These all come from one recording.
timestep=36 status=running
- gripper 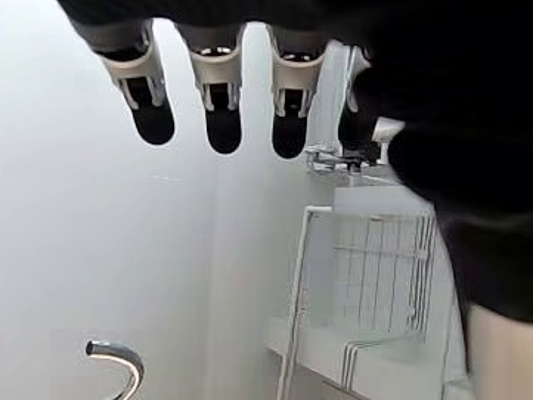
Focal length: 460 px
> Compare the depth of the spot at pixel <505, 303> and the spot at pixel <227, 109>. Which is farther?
the spot at pixel <227, 109>
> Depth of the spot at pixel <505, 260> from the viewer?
0.056 m
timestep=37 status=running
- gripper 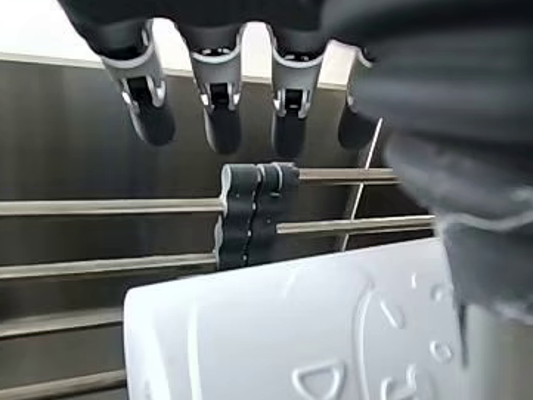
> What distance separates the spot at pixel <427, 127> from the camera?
0.061 m
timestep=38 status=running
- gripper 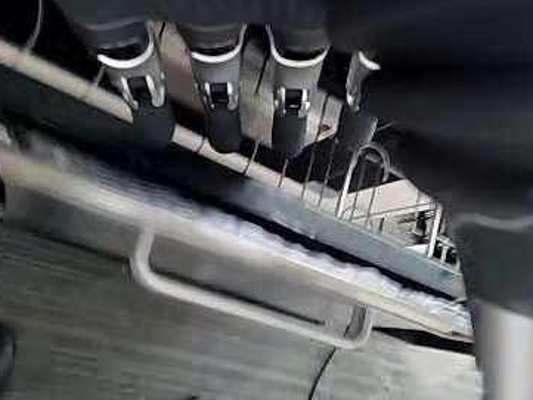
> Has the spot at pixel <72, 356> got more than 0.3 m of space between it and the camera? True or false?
true
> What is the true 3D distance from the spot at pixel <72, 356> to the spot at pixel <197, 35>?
0.654 m
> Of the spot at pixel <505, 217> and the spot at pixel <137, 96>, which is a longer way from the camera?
the spot at pixel <137, 96>
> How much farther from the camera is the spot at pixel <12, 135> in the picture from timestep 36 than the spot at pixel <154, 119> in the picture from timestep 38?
1.501 m
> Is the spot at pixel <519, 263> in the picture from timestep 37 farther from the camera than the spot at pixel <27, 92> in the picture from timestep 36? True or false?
false
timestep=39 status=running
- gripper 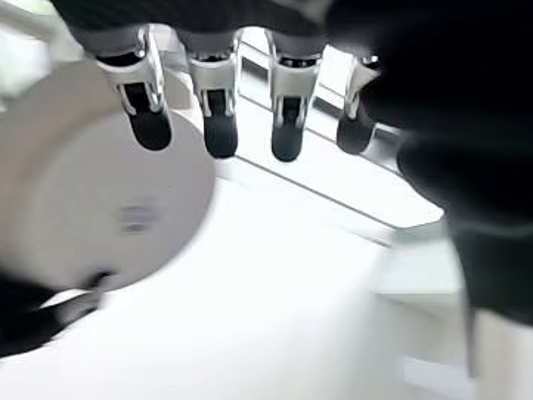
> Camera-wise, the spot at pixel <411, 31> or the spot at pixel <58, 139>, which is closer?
the spot at pixel <411, 31>
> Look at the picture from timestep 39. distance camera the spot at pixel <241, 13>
0.096 m
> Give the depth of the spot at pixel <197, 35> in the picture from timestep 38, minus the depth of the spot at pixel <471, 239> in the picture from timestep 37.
0.067 m
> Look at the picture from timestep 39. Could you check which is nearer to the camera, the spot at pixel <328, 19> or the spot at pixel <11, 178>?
the spot at pixel <328, 19>
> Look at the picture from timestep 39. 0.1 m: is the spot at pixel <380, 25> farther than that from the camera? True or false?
false
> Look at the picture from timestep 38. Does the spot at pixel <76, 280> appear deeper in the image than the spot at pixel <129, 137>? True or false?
true
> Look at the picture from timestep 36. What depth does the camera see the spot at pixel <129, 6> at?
0.078 m
